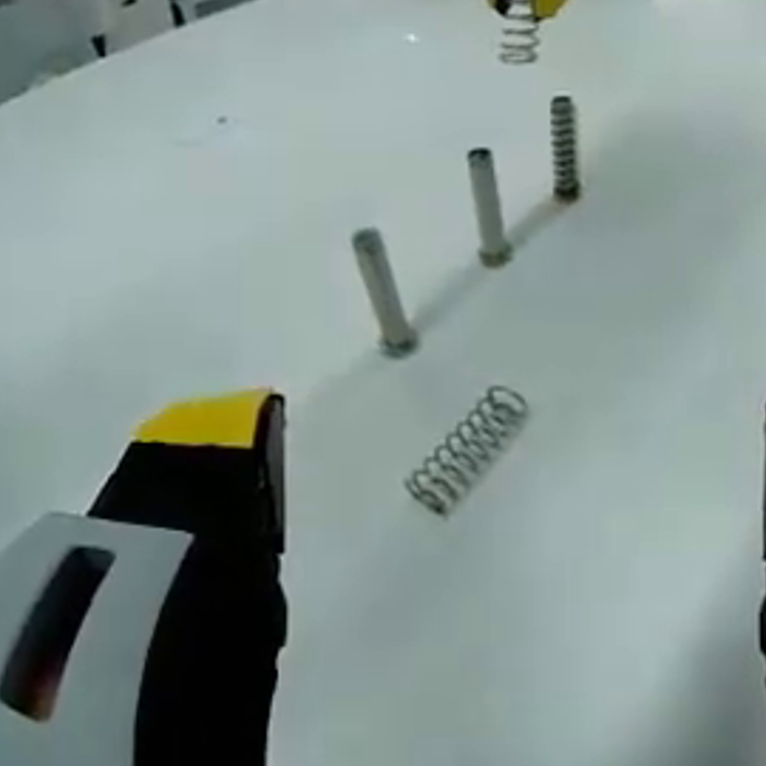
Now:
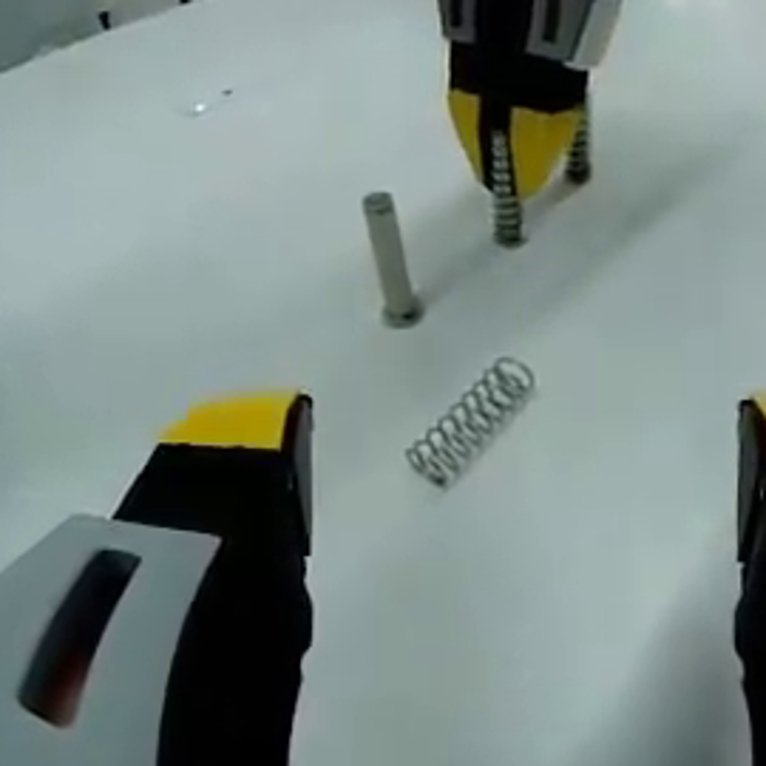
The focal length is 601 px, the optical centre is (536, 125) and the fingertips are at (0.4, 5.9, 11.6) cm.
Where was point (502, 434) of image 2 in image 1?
[499, 460]
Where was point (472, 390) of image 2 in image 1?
[467, 418]
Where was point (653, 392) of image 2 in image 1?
[647, 411]
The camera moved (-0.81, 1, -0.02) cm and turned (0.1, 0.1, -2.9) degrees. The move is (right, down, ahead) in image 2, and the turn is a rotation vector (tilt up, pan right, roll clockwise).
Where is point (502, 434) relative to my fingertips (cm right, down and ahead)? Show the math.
In image 1: (499, 460)
Lens distortion: too large to triangulate
Estimated depth ≈ 18.3 cm
Right of the camera ≈ -1.1 cm
Down from the camera ≈ 10.4 cm
Offset = (right, down, depth) - fingertips = (-1.1, 10.4, 18.3) - (0.4, 5.9, 11.6) = (-1.5, 4.5, 6.7) cm
Would closing now pinch that exact spot? no
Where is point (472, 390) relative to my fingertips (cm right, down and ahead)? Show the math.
In image 1: (467, 418)
Lens distortion: too large to triangulate
Estimated depth ≈ 19.9 cm
Right of the camera ≈ -2.3 cm
Down from the camera ≈ 9.4 cm
Offset = (right, down, depth) - fingertips = (-2.3, 9.4, 19.9) - (0.4, 5.9, 11.6) = (-2.7, 3.5, 8.3) cm
Would closing now pinch that exact spot? no
